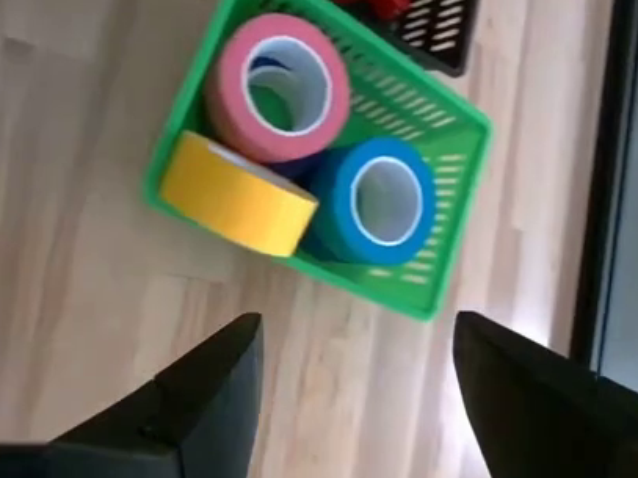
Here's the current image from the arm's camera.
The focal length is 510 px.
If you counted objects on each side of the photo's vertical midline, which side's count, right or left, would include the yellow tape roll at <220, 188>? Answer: left
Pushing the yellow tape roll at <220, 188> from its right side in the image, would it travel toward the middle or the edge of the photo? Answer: the edge
